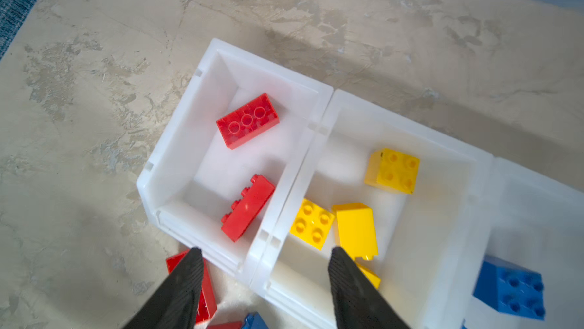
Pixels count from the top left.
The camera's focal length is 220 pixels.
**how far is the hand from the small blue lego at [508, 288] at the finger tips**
21.4cm

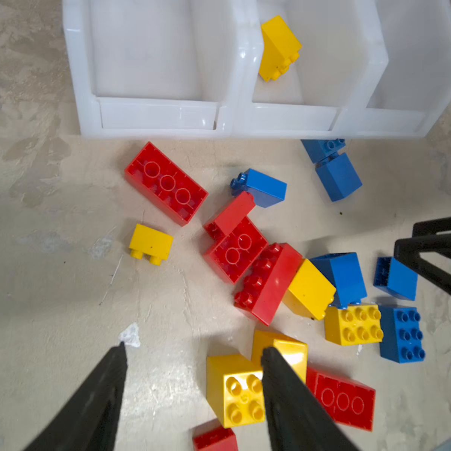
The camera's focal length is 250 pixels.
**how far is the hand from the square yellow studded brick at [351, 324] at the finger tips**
20.4cm

